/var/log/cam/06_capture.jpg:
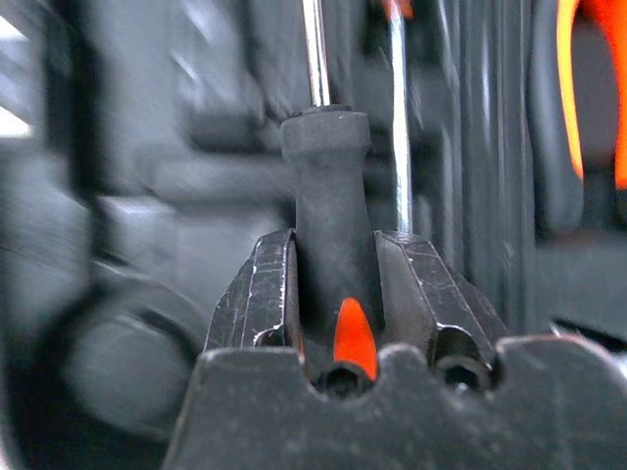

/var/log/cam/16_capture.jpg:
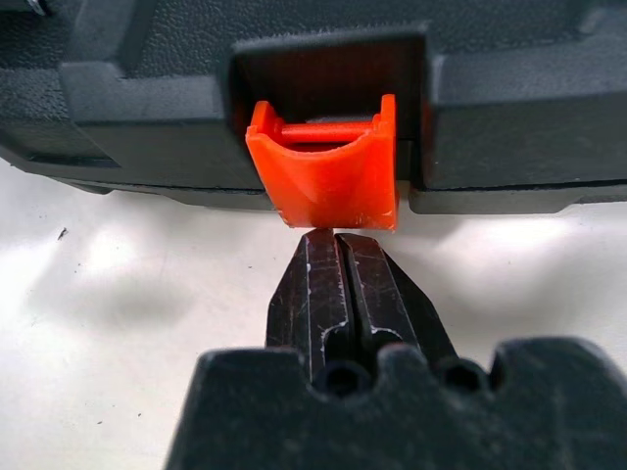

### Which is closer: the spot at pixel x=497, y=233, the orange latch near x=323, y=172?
orange latch near x=323, y=172

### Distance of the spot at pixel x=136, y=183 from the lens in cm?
11.2

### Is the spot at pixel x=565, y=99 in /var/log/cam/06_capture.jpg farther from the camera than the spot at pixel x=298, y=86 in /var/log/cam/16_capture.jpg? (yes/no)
Yes

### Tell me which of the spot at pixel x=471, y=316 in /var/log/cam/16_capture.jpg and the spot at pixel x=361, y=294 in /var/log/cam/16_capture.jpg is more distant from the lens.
spot at pixel x=471, y=316 in /var/log/cam/16_capture.jpg

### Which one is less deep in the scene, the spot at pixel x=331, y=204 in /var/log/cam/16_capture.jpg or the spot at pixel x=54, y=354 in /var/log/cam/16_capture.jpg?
spot at pixel x=331, y=204 in /var/log/cam/16_capture.jpg

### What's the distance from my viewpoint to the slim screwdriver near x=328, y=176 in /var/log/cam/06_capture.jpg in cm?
9.0

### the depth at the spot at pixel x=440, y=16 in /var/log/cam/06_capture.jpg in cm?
11.9

